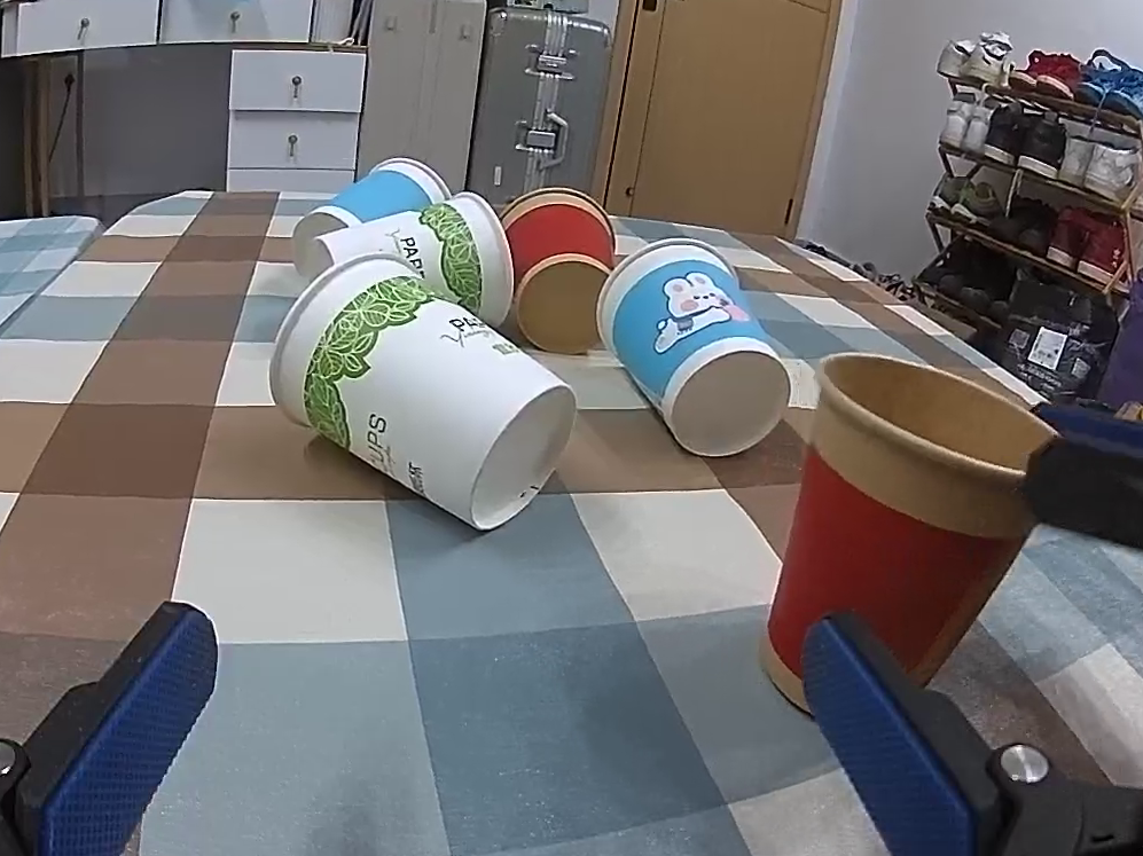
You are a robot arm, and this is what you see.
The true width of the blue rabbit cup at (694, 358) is 6.3cm.
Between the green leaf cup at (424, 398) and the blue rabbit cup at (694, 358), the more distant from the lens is the blue rabbit cup.
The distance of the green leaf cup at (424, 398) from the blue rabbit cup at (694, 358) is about 12.5cm.
